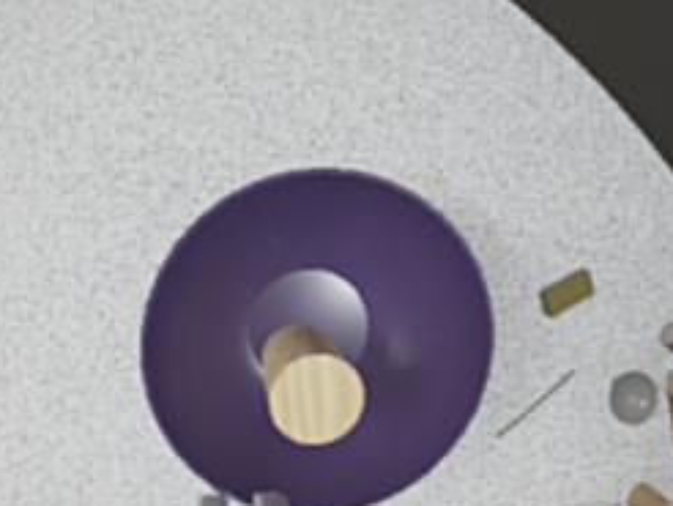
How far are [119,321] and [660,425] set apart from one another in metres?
0.456

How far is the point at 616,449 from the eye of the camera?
358 millimetres

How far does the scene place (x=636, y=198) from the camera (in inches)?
13.45

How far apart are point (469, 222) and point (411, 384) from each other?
10.9 cm

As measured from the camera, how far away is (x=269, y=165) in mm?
284

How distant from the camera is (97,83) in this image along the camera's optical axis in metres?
0.260

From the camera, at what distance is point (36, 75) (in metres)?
0.251

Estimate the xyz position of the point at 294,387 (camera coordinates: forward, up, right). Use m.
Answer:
(0.218, -0.061, -0.019)

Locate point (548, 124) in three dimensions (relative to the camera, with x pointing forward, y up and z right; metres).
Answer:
(0.321, 0.094, 0.150)

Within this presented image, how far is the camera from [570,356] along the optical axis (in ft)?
1.105

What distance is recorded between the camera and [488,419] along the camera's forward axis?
32.6 centimetres

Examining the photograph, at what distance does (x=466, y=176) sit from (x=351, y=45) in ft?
0.353

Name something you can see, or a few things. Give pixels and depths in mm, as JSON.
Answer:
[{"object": "ball", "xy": [633, 397], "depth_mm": 313}, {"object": "cylinder", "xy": [310, 384], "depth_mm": 220}, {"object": "bowl", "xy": [332, 283], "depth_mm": 291}, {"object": "block", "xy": [567, 294], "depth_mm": 319}]

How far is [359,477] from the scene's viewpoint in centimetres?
26.0
